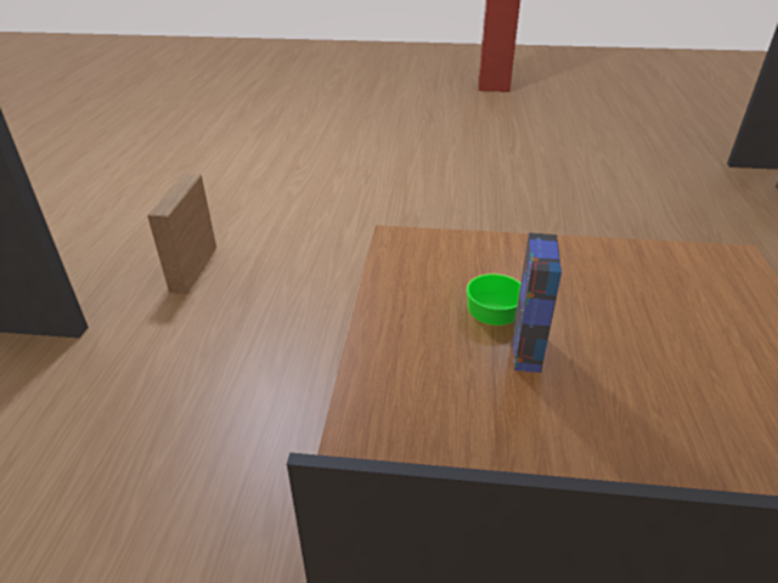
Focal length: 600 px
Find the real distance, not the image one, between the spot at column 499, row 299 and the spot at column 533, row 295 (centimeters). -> 28 cm
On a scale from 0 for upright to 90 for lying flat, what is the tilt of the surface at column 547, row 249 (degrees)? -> 90 degrees
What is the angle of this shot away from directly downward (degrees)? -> 53 degrees
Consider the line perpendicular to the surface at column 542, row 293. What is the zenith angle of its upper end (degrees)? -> 90 degrees
